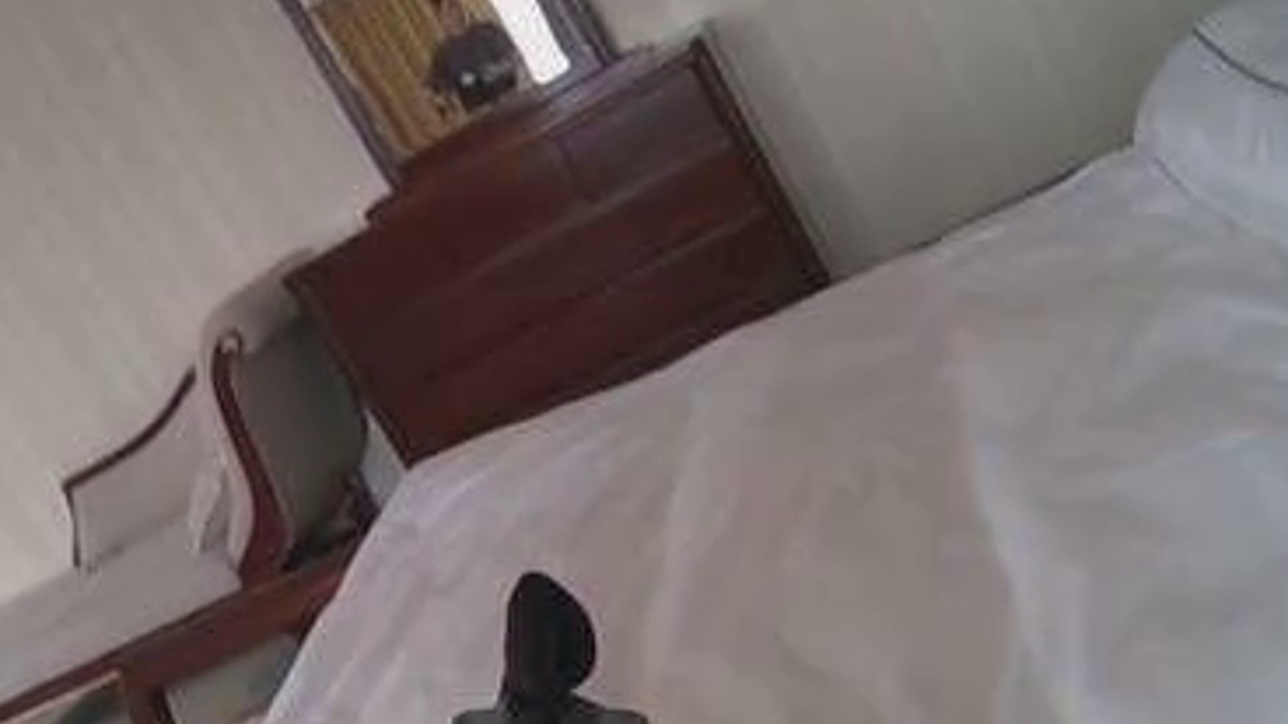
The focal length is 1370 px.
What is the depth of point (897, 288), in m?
1.559
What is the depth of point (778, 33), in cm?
344.3
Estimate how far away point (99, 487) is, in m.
4.109
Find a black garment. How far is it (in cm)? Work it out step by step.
Pixel: (474, 68)
Edges: (430, 89), (512, 49)
Apparent size = sqrt((512 - 430)**2 + (89 - 49)**2) = 91 px
Actual size ~ 23.9 cm
Depth = focal length * actual size / apparent size = 1370 * 23.9 / 91 = 359.8 cm
